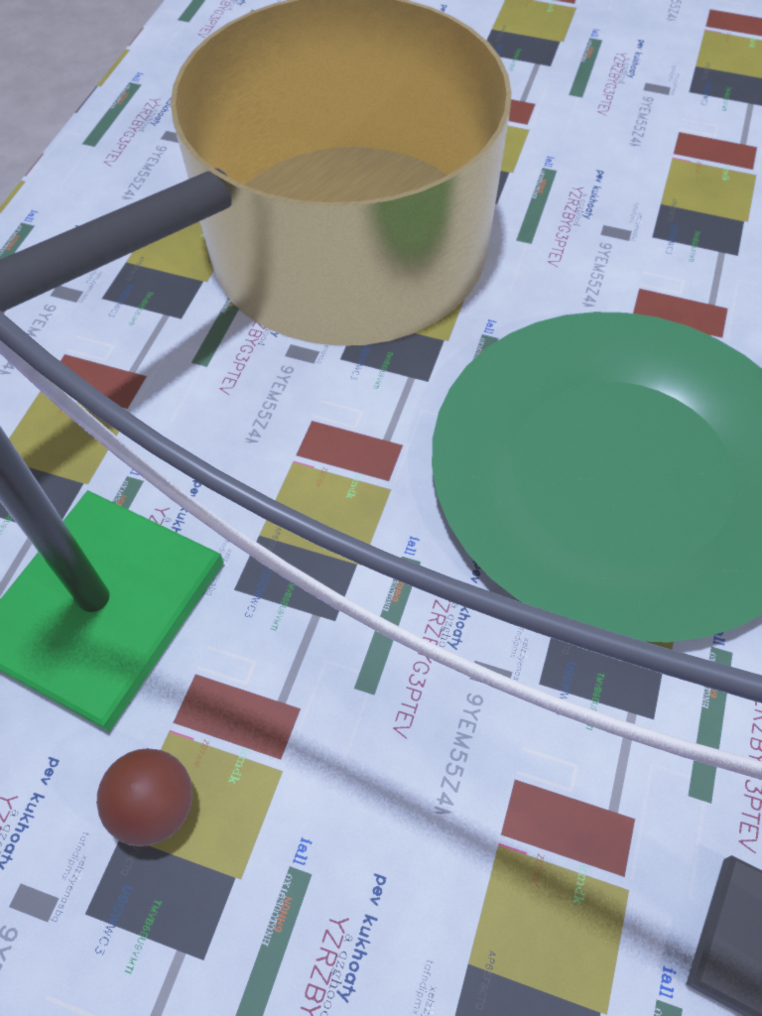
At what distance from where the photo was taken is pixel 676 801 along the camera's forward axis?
0.421 metres

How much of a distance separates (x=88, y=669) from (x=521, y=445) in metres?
0.271

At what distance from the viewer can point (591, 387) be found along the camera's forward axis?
0.542 meters

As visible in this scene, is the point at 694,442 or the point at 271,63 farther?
the point at 271,63

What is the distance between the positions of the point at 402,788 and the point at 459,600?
21.7cm

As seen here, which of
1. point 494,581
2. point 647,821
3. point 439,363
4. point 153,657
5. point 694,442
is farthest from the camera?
point 439,363

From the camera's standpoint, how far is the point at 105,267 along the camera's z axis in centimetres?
60.5

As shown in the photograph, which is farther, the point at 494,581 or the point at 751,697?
the point at 494,581

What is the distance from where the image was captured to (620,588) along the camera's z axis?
0.467m

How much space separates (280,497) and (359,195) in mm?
254

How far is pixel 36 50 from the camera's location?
2279 millimetres

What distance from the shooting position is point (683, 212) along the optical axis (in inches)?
24.62

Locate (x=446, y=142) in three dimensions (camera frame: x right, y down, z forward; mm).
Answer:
(47, -259, 622)

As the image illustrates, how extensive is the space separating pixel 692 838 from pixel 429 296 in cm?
33.9

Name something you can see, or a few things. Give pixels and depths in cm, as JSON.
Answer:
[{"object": "plate", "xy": [610, 473], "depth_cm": 51.0}]

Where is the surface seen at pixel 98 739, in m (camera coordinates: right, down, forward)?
(-0.141, 0.116, 0.439)

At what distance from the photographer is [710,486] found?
0.505m

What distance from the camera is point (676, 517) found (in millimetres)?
495
